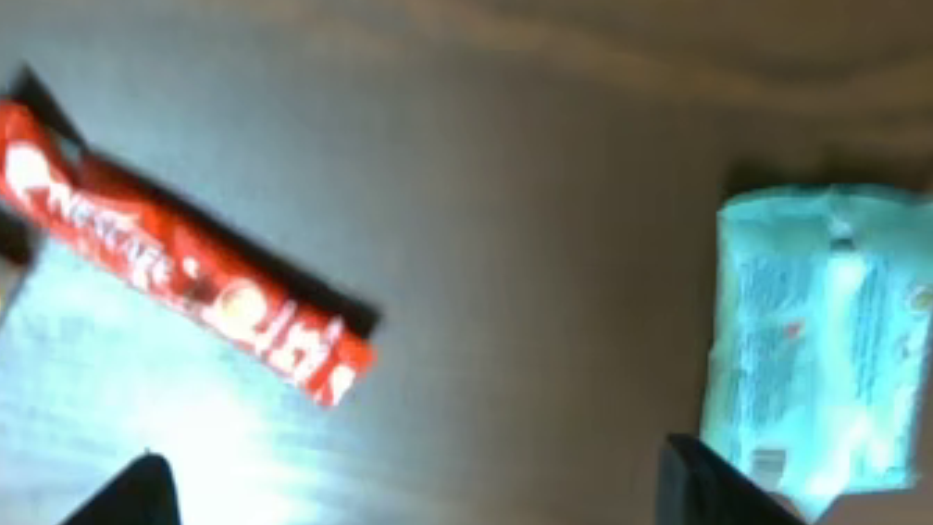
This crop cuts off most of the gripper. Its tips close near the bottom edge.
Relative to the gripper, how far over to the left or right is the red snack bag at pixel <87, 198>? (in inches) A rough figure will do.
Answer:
Left: 4 inches.
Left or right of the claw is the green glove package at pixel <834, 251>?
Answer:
Right.
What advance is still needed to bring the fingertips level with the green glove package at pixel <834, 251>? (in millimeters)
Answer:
Approximately 192 millimeters.
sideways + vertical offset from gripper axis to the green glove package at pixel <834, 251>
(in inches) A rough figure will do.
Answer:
Right: 6 inches, down: 3 inches.
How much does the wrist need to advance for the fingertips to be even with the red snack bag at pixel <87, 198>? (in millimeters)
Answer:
Approximately 198 millimeters.
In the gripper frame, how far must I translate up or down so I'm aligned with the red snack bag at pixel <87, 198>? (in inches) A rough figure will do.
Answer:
Down: 2 inches.
